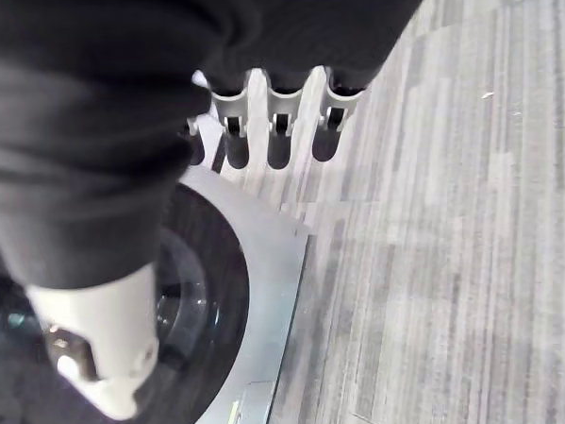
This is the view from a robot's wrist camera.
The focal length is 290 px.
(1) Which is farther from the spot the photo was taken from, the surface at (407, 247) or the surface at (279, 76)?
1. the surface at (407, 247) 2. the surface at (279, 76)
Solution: 1
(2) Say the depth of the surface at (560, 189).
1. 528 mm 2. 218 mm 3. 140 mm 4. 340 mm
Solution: 1
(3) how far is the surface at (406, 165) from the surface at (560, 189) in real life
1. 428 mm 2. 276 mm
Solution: 2
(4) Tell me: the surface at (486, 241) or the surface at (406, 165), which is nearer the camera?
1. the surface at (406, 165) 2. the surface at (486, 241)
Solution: 2
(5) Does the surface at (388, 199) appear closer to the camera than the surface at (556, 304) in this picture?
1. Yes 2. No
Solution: 2
